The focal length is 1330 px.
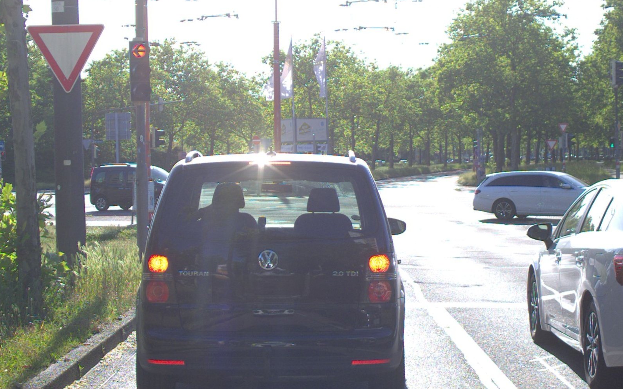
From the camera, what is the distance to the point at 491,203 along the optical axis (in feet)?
134

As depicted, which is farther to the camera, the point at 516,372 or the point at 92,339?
the point at 92,339

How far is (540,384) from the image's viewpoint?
9549 mm

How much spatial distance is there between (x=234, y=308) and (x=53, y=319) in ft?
15.1

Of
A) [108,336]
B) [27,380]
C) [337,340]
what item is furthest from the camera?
[108,336]

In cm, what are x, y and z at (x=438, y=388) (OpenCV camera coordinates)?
(90, 137, 946)

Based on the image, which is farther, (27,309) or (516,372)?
(27,309)

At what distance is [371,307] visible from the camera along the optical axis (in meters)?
7.93

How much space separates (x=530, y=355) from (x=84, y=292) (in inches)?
196

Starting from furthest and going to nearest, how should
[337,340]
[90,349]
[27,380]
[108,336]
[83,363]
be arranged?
[108,336] > [90,349] > [83,363] > [27,380] > [337,340]

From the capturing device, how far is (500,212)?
40501 millimetres

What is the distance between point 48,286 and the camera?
40.4ft

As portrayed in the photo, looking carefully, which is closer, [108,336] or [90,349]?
[90,349]

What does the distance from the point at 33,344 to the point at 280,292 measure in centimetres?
296

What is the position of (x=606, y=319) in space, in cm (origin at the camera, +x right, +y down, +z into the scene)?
(194, 82, 876)

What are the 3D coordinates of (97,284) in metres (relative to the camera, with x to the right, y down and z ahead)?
(-2.19, 0.92, 13.73)

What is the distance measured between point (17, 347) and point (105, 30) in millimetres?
5571

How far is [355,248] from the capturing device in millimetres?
8012

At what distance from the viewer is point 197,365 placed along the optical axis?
8029 mm

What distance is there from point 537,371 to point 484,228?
2543 centimetres

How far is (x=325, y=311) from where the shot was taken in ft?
26.0

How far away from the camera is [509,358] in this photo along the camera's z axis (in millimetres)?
10939

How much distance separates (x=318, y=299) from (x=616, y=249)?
7.29ft
